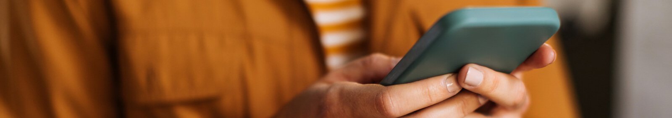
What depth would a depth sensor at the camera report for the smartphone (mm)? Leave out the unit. 285
